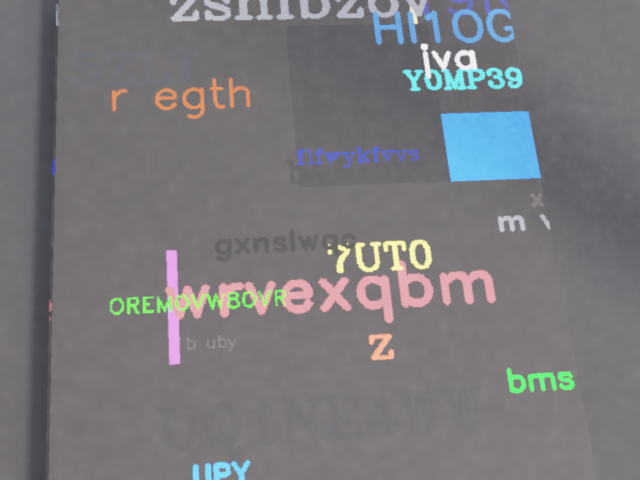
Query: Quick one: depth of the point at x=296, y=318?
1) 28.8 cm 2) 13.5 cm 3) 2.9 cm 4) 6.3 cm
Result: 1)
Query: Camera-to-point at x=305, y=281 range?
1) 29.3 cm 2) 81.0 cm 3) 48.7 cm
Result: 1)
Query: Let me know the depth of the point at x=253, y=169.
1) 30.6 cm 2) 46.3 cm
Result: 1)
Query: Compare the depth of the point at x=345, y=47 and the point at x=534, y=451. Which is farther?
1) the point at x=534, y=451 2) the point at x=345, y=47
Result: 2)
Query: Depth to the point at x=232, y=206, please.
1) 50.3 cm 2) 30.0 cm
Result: 2)
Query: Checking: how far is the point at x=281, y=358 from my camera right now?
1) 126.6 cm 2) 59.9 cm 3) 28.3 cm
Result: 3)
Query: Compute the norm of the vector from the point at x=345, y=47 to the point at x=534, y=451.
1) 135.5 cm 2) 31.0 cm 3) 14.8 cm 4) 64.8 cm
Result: 3)
